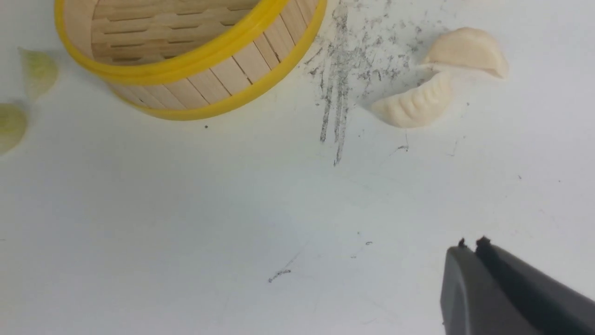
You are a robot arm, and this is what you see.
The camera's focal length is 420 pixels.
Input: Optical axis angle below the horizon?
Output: 60°
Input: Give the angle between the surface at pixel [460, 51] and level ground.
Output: 69°
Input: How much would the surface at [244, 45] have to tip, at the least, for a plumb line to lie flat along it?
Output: 3°
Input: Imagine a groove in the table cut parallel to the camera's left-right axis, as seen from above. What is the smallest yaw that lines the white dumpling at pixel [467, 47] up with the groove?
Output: 23°
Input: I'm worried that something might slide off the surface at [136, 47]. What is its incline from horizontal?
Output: 7°
